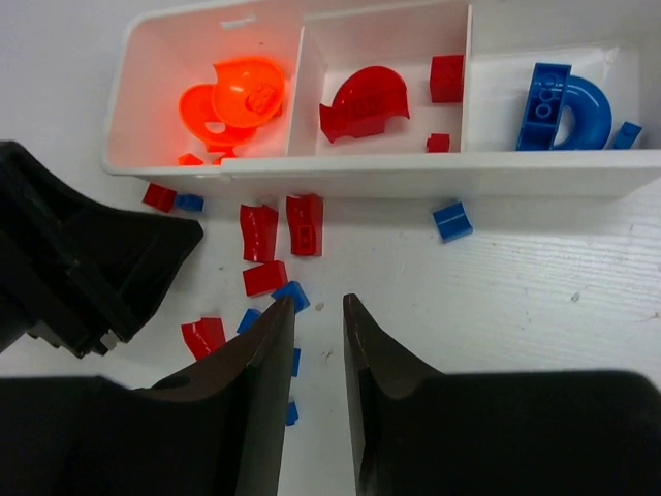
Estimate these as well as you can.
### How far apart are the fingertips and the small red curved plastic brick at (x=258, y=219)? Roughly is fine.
About 10 cm from the small red curved plastic brick at (x=258, y=219).

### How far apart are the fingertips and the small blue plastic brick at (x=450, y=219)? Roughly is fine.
About 10 cm from the small blue plastic brick at (x=450, y=219).

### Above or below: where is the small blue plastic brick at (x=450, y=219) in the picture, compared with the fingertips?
The small blue plastic brick at (x=450, y=219) appears above the fingertips in the picture.

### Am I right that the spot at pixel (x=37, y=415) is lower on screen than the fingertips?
Yes.

